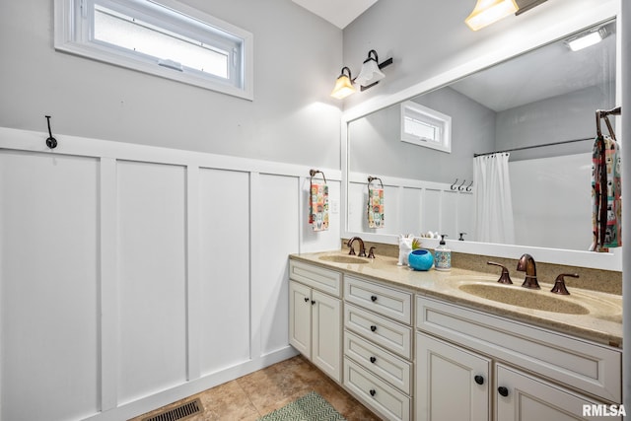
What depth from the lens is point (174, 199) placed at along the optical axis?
175 cm

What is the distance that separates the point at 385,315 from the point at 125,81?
194cm

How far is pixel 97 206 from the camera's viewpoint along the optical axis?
5.02 ft

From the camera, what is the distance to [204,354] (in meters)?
1.87

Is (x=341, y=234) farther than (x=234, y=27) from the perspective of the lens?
Yes

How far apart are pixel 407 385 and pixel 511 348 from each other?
55 centimetres

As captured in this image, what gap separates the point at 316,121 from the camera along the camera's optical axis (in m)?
2.43

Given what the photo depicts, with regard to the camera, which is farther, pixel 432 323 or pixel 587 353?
pixel 432 323

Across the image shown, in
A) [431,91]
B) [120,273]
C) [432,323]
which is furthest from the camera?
[431,91]

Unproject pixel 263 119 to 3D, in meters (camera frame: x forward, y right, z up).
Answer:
(2.13, -0.39, 0.69)

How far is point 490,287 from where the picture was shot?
1386mm

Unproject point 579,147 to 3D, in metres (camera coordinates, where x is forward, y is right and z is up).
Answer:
(1.31, 1.23, 0.29)

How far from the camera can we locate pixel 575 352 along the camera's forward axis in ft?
2.89

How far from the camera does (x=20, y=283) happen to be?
4.48 feet

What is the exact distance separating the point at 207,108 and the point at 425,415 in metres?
2.11

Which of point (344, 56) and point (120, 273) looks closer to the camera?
point (120, 273)

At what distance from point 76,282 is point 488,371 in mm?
1978

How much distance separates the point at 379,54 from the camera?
2.24 m

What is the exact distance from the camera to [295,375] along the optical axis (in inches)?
79.8

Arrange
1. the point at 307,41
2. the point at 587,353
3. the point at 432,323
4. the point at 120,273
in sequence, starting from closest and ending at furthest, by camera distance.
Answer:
the point at 587,353 → the point at 432,323 → the point at 120,273 → the point at 307,41

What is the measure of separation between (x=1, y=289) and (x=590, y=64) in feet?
9.62

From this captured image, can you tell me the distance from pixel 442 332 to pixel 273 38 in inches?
89.7

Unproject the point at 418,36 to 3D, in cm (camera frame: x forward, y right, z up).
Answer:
(195, 72, 121)
